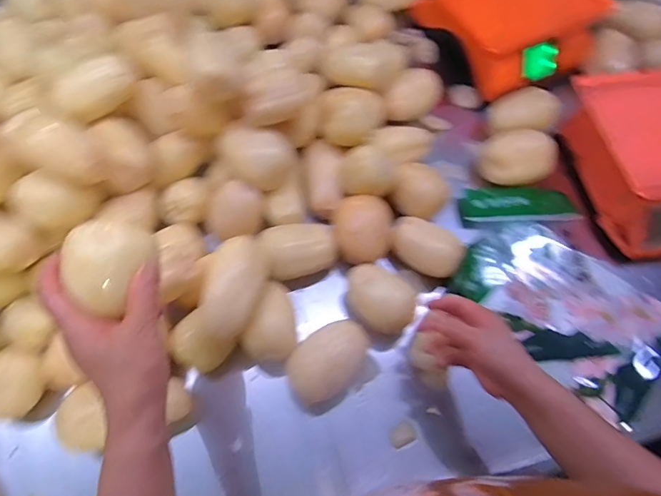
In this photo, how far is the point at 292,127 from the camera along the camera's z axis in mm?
649

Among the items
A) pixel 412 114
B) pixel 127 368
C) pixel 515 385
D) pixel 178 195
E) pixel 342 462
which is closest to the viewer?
pixel 127 368

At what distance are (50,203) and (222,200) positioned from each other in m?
0.227

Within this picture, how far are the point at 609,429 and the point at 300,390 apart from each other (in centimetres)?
33.9

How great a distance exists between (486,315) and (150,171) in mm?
508

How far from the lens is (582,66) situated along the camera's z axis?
92.7cm

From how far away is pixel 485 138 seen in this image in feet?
2.685

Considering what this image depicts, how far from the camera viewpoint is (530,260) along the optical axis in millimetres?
673

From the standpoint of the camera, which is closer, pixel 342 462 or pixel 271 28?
pixel 342 462

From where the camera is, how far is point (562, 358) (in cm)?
60.9

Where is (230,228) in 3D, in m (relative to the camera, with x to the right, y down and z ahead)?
(-0.148, -0.029, 0.613)

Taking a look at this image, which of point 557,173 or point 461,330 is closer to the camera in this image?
point 461,330

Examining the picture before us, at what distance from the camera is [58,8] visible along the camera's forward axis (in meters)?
0.801

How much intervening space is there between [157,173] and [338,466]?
1.642 ft

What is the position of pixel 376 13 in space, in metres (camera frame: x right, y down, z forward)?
(0.093, -0.477, 0.860)

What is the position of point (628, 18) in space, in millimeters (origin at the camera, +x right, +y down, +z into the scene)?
(656, -505, 945)

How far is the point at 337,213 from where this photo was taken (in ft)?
2.115

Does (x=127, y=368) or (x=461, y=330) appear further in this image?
(x=461, y=330)

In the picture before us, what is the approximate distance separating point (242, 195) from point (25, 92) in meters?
0.417

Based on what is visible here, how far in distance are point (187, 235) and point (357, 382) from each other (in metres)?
0.335

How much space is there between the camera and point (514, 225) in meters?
0.699

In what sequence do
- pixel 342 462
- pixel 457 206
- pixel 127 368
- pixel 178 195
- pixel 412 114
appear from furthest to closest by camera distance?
pixel 412 114 > pixel 457 206 > pixel 178 195 > pixel 342 462 > pixel 127 368

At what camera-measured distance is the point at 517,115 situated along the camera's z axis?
2.627ft
